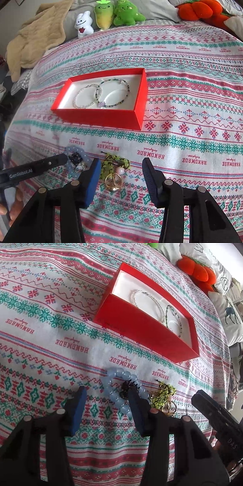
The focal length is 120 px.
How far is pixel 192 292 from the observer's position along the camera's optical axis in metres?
0.341

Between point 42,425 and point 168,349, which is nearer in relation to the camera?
point 42,425

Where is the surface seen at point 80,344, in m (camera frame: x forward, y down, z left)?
(0.123, -0.022, 0.046)

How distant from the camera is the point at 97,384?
0.128m

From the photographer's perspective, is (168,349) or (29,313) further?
(168,349)

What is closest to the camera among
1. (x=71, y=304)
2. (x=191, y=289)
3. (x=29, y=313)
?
(x=29, y=313)

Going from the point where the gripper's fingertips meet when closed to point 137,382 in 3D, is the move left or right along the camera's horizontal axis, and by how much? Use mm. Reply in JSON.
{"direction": "right", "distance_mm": 39}

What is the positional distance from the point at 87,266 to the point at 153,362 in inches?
8.04

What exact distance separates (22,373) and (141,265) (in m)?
0.345

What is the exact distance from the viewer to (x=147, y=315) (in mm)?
113

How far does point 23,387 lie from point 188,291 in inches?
21.22

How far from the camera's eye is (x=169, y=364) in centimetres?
19.1

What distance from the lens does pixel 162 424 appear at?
6.8 cm

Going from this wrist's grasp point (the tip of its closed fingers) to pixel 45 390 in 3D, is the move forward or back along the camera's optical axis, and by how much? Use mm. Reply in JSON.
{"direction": "back", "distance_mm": 36}

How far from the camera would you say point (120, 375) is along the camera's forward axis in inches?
5.66

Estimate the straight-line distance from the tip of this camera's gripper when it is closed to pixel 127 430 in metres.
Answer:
0.061

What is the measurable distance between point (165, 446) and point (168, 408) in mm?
143

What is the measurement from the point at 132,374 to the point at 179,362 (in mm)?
127

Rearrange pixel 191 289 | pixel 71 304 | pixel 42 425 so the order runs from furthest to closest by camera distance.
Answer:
pixel 191 289 > pixel 71 304 > pixel 42 425

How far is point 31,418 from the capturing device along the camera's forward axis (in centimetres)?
5.7

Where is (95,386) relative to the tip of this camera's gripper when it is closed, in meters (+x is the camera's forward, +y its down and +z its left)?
(-0.004, -0.006, 0.012)

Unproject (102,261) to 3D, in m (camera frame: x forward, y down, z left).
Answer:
(0.159, -0.204, 0.030)

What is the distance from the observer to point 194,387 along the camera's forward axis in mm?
245

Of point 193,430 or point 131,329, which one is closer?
point 193,430

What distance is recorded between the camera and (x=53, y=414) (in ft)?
0.221

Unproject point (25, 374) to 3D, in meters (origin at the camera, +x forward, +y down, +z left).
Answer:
(0.084, 0.011, 0.094)

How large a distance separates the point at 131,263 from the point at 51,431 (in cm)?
31.1
